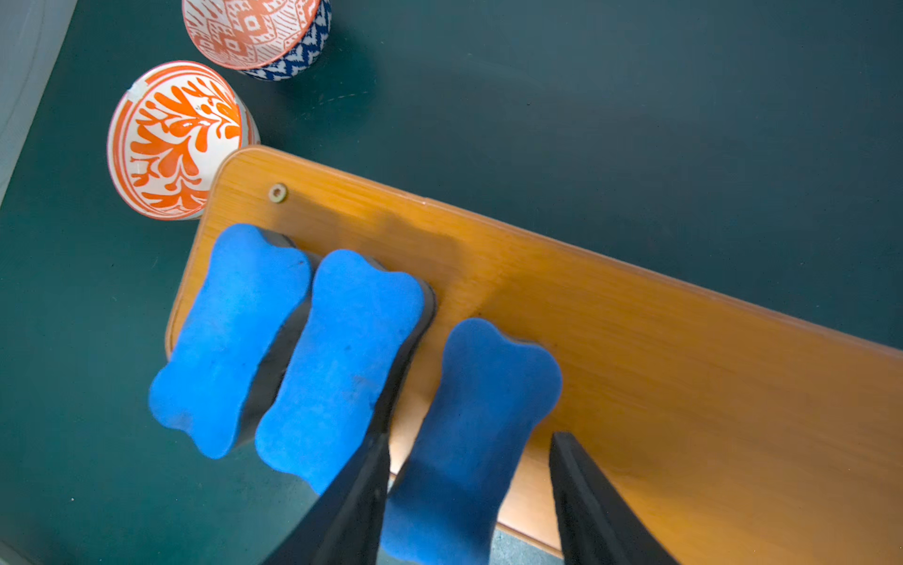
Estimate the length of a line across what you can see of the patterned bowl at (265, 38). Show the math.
Actual size ≈ 10.3 cm
Edge pixels: (192, 40), (325, 40)
Size in pixels = 325 - 192 = 133 px
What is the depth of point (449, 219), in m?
0.12
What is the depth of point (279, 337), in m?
0.10
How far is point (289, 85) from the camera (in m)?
0.30
